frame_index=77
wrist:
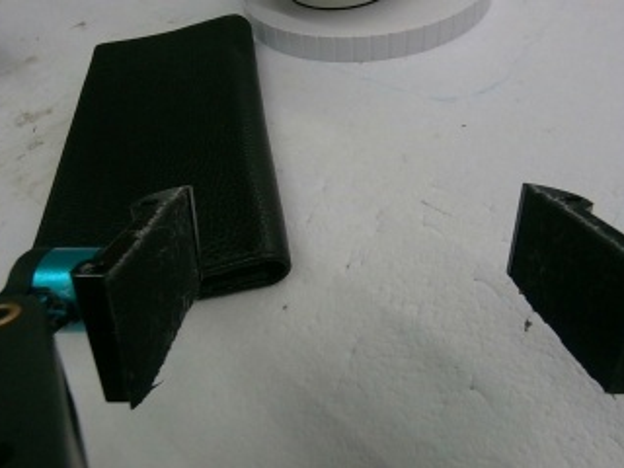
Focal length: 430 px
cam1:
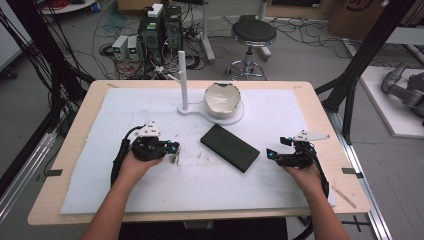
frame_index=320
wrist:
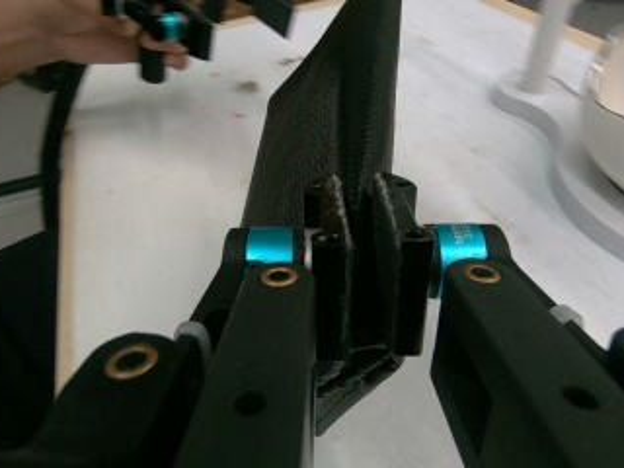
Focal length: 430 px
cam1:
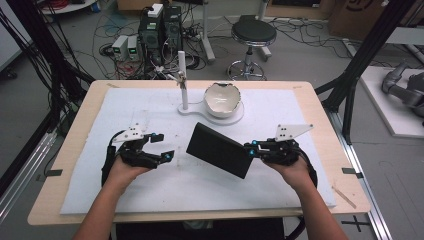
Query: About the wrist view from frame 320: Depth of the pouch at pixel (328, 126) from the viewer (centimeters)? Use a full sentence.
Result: The estimated depth of the pouch at pixel (328, 126) from the camera is 14.8 centimetres.
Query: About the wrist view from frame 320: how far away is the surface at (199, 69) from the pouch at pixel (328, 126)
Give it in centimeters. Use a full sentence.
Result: As the crow flies, the pouch at pixel (328, 126) to the surface at (199, 69) is 38.8 centimetres.
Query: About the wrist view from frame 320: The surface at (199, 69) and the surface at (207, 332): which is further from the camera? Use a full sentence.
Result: Checking the surface at (199, 69) against the surface at (207, 332), the farther from the camera turns out to be the surface at (199, 69).
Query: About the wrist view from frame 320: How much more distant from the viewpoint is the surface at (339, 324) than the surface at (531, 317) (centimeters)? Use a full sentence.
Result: Relative to the camera, the surface at (339, 324) is deeper than the surface at (531, 317) by 2.5 centimetres.
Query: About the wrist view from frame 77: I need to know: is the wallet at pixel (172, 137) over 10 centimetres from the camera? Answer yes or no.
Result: yes
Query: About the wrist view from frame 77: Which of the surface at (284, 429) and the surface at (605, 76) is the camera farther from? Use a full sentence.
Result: Of the two, the surface at (284, 429) and the surface at (605, 76), the farther is the surface at (605, 76).
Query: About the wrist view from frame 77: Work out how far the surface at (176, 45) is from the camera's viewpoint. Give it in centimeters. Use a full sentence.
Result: The range from the camera to the surface at (176, 45) is 24.2 centimetres.
